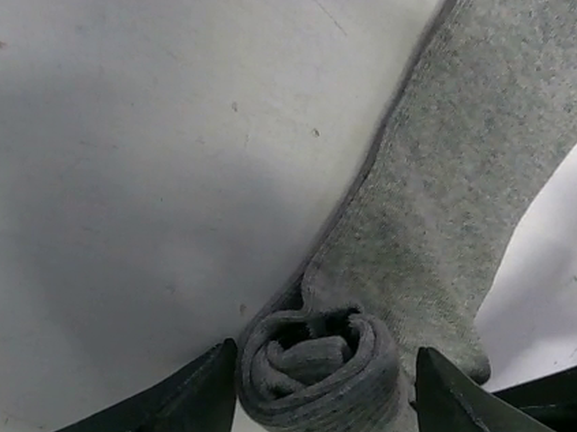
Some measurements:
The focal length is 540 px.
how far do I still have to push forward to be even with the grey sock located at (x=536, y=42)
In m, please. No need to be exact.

about 0.07 m

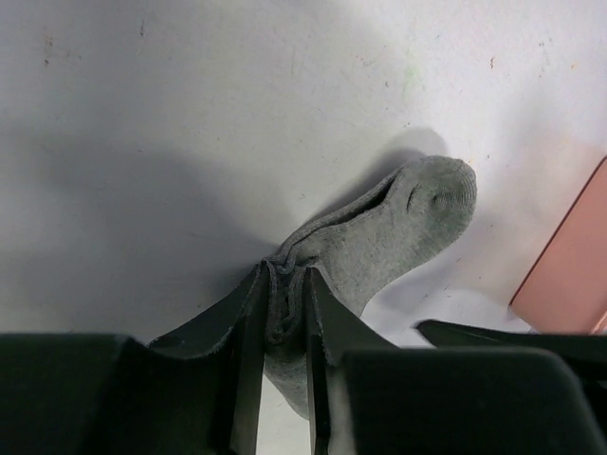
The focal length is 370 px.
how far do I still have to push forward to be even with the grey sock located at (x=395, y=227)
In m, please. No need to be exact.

about 0.04 m

